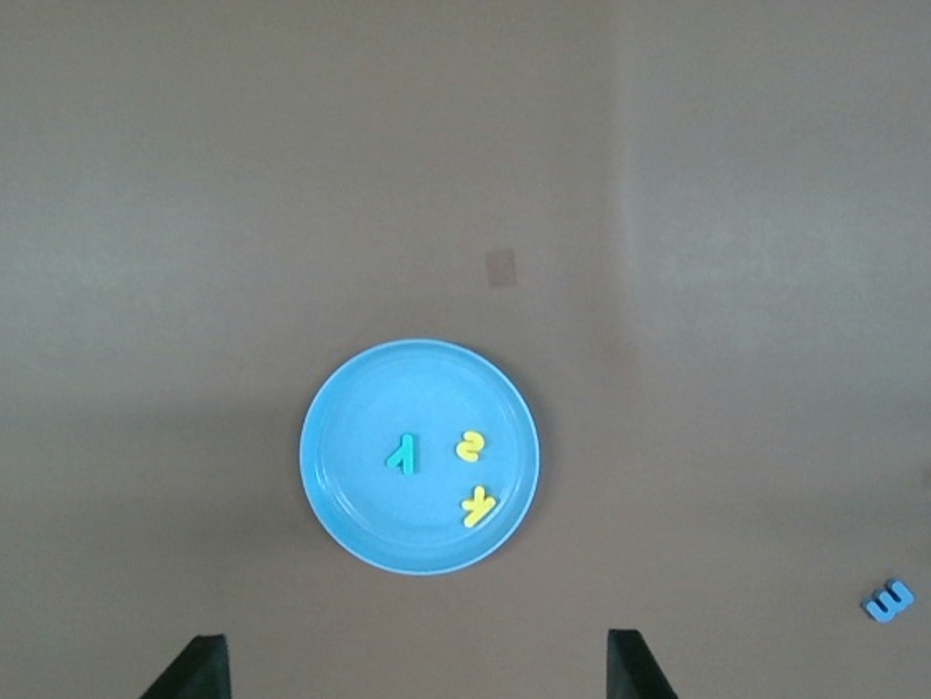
The blue plate less wide than 30 cm?
Yes
What is the depth value of the blue plate? Answer in a sentence.
The distance from the camera to the blue plate is 54.9 cm.
